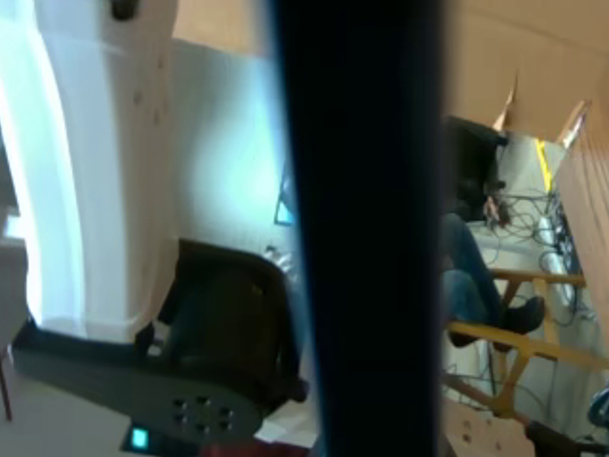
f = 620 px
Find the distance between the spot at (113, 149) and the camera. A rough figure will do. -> 10 in.
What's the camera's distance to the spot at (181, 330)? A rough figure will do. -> Its depth is about 13 in.
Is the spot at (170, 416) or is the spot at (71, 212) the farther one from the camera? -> The spot at (170, 416), I'd say.
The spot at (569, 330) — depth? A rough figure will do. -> The spot at (569, 330) sits about 89 in away.
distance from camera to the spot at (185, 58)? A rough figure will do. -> Roughly 146 in from the viewpoint.
